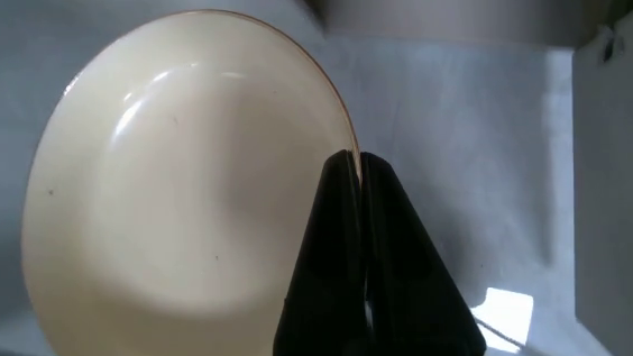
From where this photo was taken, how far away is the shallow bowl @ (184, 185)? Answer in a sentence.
The shallow bowl @ (184, 185) lies at roughly 7.1 in from the camera.
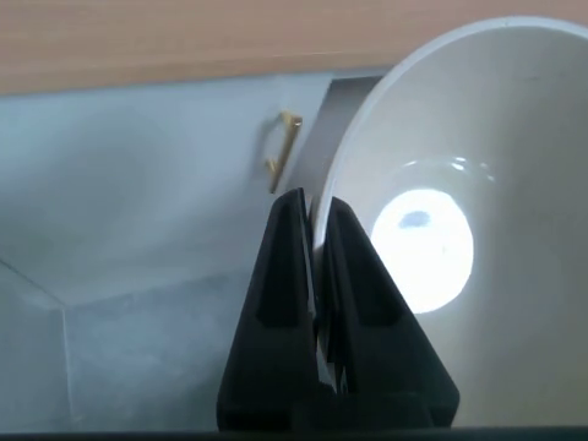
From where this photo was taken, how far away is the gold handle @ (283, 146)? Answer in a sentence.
The gold handle @ (283, 146) lies at roughly 13.8 in from the camera.
